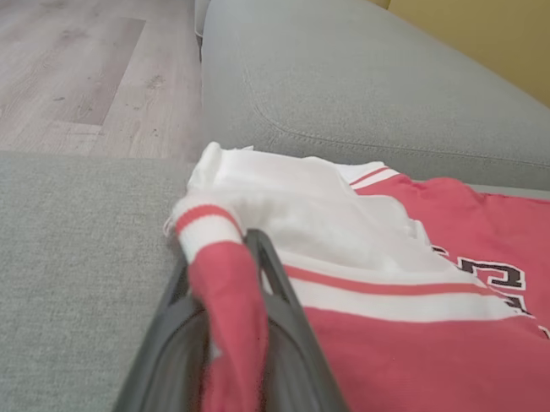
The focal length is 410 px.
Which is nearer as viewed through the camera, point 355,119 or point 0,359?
point 0,359

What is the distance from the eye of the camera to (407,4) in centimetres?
134.1

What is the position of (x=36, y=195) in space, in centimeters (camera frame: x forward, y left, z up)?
(23.5, 14.5, 0.7)

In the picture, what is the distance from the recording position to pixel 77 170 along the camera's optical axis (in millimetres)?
273

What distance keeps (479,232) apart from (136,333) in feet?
0.733

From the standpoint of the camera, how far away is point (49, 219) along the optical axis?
0.715 ft

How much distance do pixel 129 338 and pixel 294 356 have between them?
4.66 inches

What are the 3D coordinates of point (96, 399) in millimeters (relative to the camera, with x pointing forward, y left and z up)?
(141, 64, -70)

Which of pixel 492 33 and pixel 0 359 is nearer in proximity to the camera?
pixel 0 359

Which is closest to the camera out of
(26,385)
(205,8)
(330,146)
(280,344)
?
(280,344)

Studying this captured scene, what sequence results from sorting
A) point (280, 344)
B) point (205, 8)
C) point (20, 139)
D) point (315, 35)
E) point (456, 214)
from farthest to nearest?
point (205, 8), point (20, 139), point (315, 35), point (456, 214), point (280, 344)

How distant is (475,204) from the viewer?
302mm

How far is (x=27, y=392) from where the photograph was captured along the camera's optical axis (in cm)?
13.7

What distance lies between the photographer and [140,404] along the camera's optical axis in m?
0.059

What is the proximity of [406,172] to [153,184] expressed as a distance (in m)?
0.341

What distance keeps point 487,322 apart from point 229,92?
1.785 ft

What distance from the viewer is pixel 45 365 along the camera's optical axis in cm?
14.7

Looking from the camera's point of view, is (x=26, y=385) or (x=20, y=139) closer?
(x=26, y=385)

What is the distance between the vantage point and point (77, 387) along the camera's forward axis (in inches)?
5.62

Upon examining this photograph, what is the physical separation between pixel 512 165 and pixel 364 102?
7.89 inches

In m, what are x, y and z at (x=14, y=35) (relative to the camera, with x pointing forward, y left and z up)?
(1.496, 1.016, 0.674)

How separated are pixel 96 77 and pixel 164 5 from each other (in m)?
1.247

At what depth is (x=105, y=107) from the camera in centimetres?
115.9
